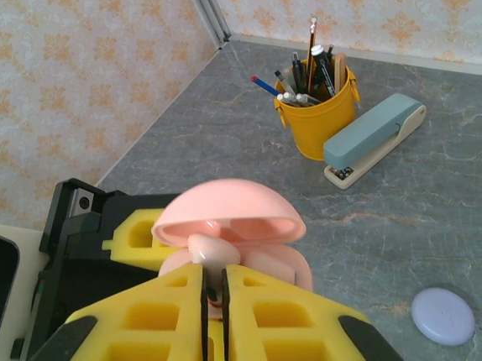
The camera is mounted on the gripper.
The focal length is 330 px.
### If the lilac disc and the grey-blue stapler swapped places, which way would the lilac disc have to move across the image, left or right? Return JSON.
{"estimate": "left"}

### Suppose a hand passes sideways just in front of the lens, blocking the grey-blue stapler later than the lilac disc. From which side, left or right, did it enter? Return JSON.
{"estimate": "right"}

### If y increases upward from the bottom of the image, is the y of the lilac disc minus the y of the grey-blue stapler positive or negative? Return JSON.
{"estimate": "negative"}

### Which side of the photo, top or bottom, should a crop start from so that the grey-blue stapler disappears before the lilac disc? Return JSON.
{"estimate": "top"}

